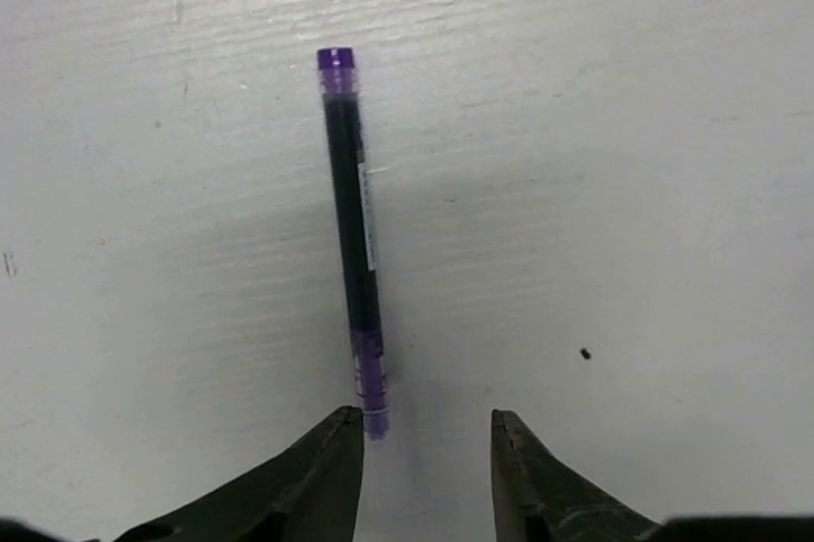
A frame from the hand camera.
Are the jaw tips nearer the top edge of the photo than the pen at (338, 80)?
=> no
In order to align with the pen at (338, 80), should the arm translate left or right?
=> left
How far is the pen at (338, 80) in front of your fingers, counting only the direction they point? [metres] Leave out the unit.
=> 0.077
